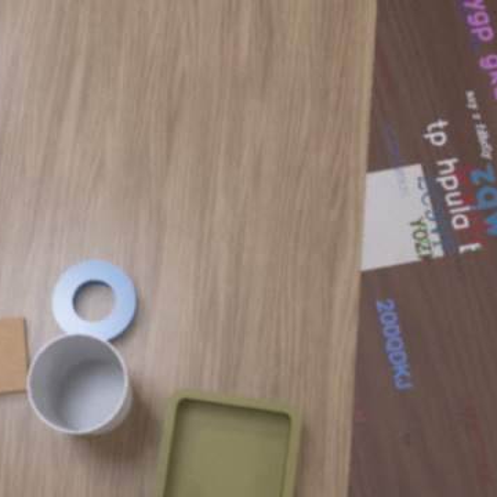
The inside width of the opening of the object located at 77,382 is 6 centimeters.
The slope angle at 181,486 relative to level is 0 degrees.
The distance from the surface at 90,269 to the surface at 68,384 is 8 centimeters.
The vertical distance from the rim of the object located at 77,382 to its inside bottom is 9 centimeters.
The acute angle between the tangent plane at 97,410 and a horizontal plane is 0 degrees.
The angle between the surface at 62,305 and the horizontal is 0 degrees.
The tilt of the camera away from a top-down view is 14 degrees.
